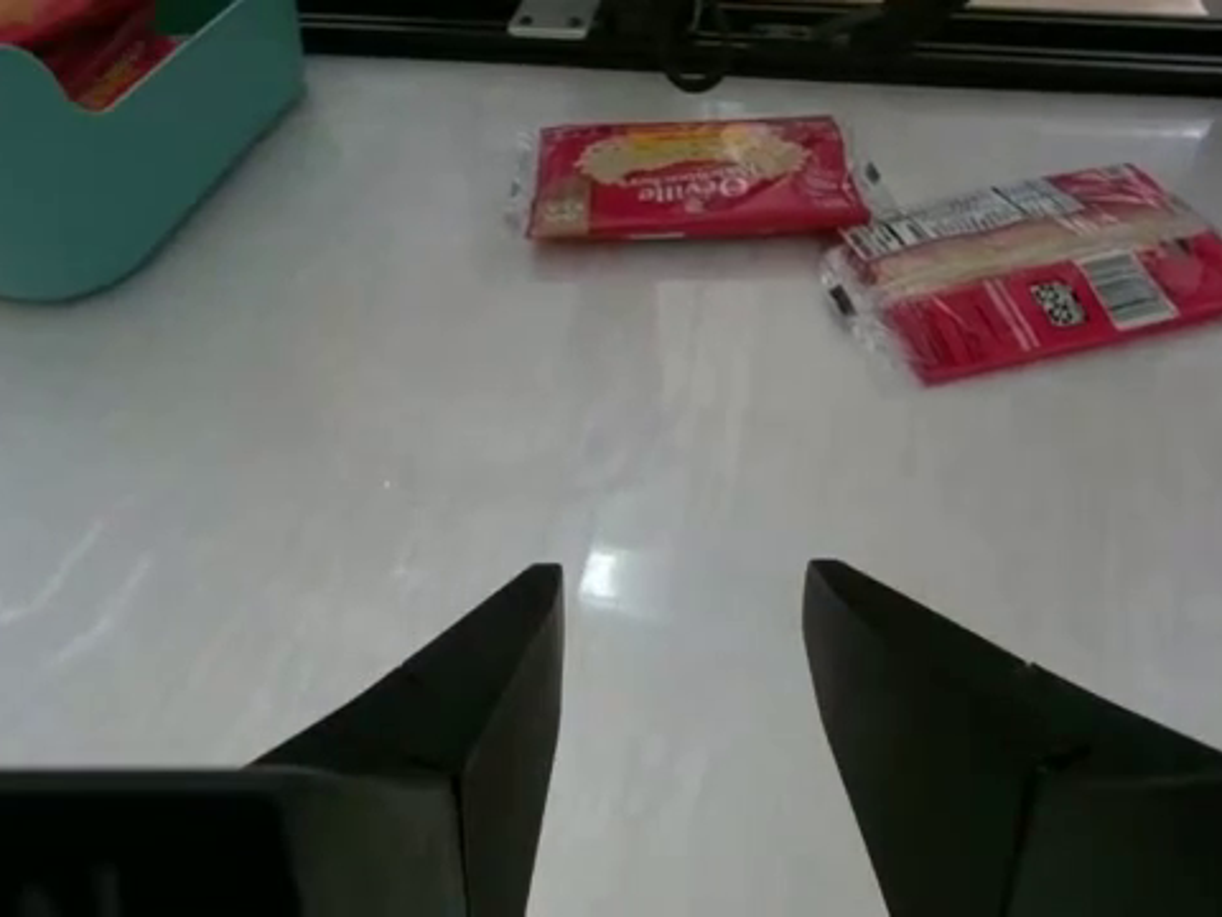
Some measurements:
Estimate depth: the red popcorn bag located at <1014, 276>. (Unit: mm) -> about 353 mm
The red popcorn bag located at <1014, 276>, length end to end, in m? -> about 0.172 m
